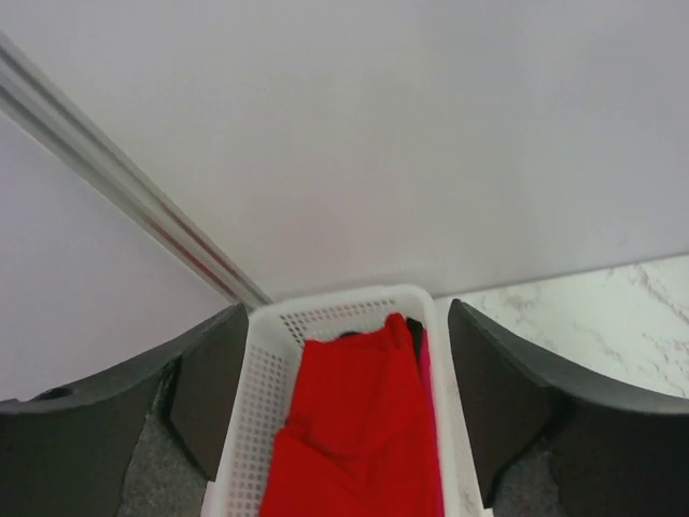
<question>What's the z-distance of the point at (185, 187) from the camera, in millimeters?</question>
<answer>approx. 431 millimeters</answer>
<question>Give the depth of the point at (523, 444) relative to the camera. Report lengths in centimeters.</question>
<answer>approx. 8.6 centimeters</answer>
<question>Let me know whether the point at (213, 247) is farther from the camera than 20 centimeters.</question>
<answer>yes</answer>
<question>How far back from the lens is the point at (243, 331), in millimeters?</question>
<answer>approx. 144 millimeters</answer>
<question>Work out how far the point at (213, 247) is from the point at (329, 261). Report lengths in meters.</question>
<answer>approx. 0.145 meters</answer>
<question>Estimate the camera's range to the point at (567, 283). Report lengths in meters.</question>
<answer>approx. 0.582 meters</answer>
